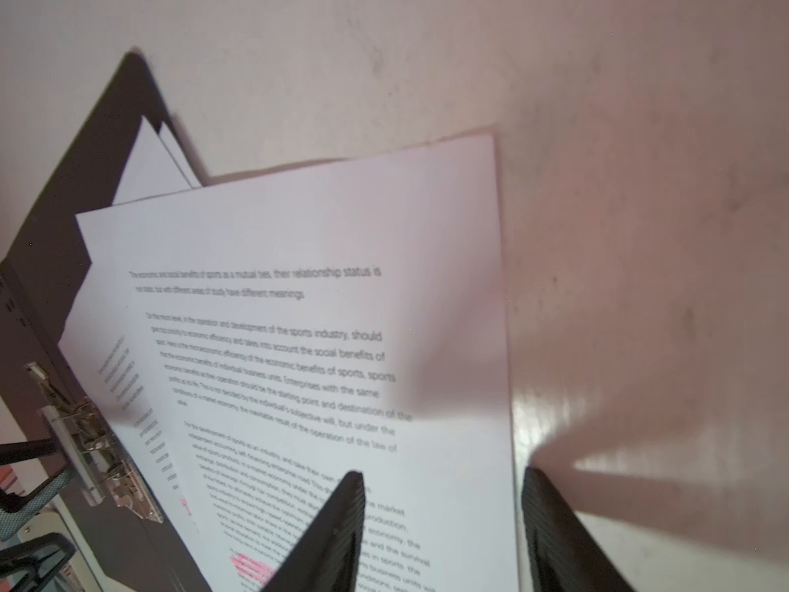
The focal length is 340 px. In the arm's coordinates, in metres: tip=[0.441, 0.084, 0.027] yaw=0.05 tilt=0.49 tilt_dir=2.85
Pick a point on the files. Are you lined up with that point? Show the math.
Files: at (310, 332)
Spot straight below the gripper: (455, 455)
Offset right in the image ≈ -0.054 m
Offset up in the image ≈ 0.030 m
Image right, in the arm's axes = (cos(yaw), sin(yaw)) = (cos(0.05), sin(0.05)) = (0.999, 0.050)
Image up, in the arm's axes = (-sin(yaw), cos(yaw)) = (-0.050, 0.999)
Move = offset right · image right + offset up · image up = -0.054 · (0.999, 0.050) + 0.030 · (-0.050, 0.999) = (-0.055, 0.027) m
Goal = tip + move = (0.441, 0.084) + (-0.055, 0.027) = (0.386, 0.111) m
Length of the move = √((-0.055)² + 0.027²) = 0.061 m
Lined up (within 0.02 m)? 0.061 ≥ 0.02, so no
